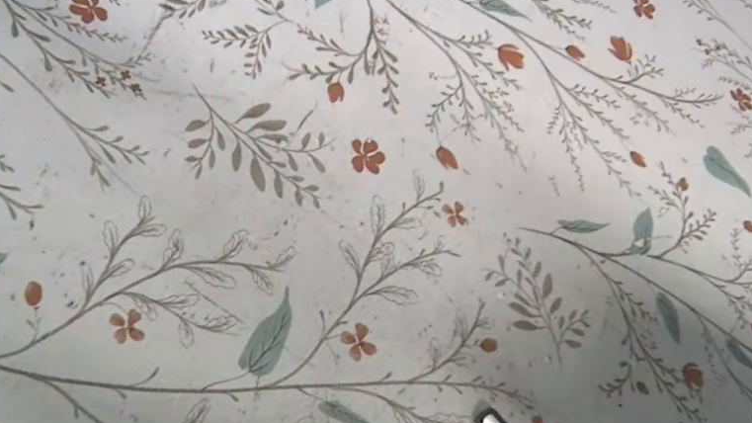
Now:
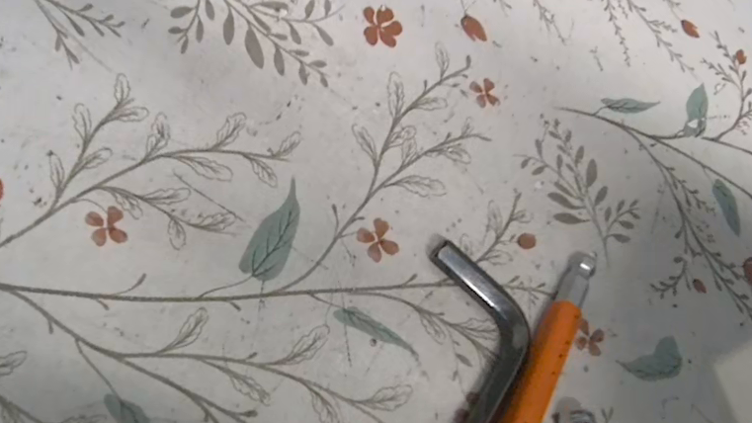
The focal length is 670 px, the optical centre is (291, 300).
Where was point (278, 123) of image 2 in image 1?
[275, 238]
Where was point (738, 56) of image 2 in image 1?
[681, 183]
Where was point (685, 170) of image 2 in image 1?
[631, 284]
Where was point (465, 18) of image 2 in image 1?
[440, 149]
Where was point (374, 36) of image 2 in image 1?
[360, 164]
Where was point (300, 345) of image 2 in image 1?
out of view
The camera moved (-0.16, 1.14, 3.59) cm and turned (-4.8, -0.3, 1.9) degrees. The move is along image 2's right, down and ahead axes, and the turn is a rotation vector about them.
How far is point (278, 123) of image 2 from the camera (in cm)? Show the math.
Match in image 1: (275, 238)
Lens distortion: small, but non-square pixels can throw off triangulation
Estimated depth ≈ 22.5 cm
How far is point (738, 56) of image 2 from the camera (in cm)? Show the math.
Match in image 1: (681, 183)
Lens distortion: small, but non-square pixels can throw off triangulation
Estimated depth ≈ 29.9 cm
